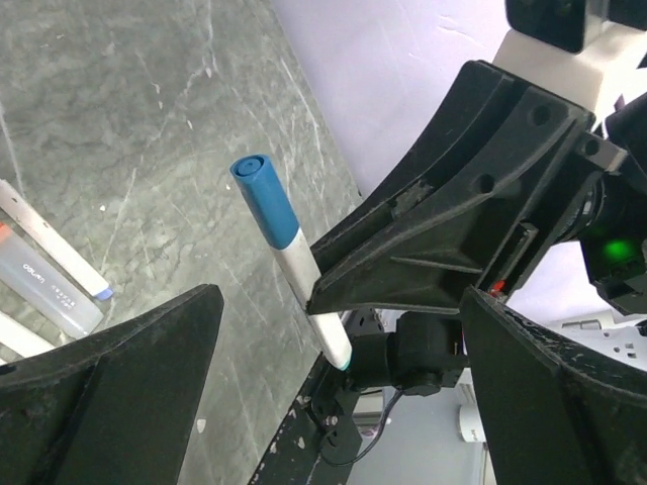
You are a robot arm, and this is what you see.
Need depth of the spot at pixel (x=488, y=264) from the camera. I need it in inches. Relative to the camera, the spot at pixel (x=488, y=264) sits at a depth of 7.2 inches.
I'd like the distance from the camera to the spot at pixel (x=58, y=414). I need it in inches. The spot at pixel (x=58, y=414) is at a depth of 2.9 inches.
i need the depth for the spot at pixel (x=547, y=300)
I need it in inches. The range from the camera to the spot at pixel (x=547, y=300) is 28.3 inches.
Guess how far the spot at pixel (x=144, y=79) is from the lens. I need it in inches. Along the camera's viewing axis, the spot at pixel (x=144, y=79) is 15.1 inches out.
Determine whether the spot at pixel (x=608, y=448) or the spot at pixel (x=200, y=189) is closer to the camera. Checking the spot at pixel (x=608, y=448) against the spot at pixel (x=200, y=189), the one with less depth is the spot at pixel (x=608, y=448).
